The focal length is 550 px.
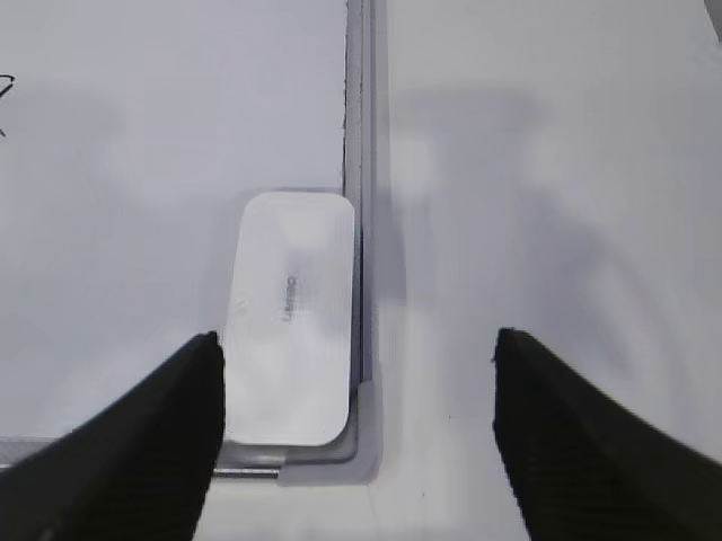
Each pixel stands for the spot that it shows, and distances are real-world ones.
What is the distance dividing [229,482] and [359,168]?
0.191m

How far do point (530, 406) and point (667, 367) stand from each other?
0.252m

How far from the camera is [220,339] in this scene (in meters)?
0.298

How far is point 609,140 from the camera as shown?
0.369 metres

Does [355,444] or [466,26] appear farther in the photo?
[466,26]

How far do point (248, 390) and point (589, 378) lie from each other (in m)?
0.183

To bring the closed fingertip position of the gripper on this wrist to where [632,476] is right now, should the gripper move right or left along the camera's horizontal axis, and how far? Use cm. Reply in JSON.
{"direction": "right", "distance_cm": 3.4}

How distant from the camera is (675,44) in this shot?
405 millimetres

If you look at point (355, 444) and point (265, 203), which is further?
point (265, 203)

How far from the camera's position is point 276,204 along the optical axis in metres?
0.304

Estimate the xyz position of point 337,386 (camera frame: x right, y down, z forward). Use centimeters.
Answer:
(-1.2, 6.4, 25.8)

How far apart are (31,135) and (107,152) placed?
0.168 feet

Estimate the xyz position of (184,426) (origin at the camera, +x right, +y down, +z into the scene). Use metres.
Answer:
(-0.031, 0.030, 0.095)

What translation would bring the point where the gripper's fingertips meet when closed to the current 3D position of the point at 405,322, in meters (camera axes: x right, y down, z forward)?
(0.025, 0.016, 0.192)

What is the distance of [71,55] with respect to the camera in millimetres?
380

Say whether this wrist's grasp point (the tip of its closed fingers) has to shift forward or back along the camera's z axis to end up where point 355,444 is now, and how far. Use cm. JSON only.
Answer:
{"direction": "forward", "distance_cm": 14.9}

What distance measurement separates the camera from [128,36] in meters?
0.388

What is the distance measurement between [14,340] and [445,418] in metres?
0.231

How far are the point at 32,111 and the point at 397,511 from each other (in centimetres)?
32.9

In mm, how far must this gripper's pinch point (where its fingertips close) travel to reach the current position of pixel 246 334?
156

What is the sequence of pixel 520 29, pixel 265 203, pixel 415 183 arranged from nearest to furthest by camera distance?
pixel 265 203, pixel 415 183, pixel 520 29

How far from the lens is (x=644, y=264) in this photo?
33.3 centimetres

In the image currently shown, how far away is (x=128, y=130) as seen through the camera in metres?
0.355

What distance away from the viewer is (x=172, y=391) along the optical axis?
0.091 m

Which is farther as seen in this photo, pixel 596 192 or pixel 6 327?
pixel 596 192

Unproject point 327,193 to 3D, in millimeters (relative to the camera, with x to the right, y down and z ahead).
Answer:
(-22, -35, 338)

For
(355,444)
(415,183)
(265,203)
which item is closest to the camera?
(355,444)
